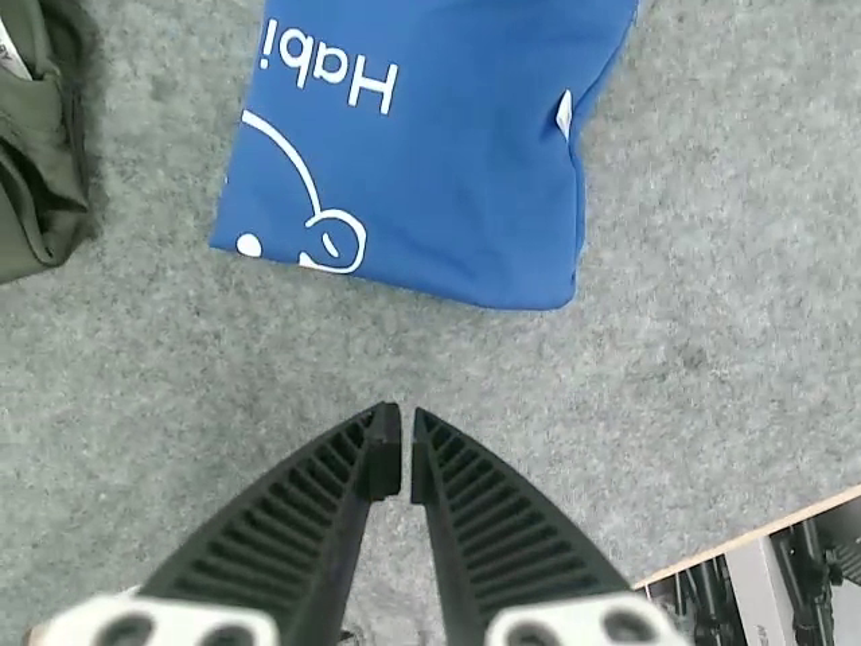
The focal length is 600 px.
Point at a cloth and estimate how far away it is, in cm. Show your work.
Position in the image: (405, 155)
Edges: (250, 87), (579, 157)
Apparent size = √((579 - 250)² + (157 - 87)²) = 336 px
Actual size ≈ 13.7 cm
Depth = focal length × actual size / apparent size = 600 × 13.7 / 336 = 24.5 cm
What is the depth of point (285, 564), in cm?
8.7
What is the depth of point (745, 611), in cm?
110.4
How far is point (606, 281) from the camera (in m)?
0.295
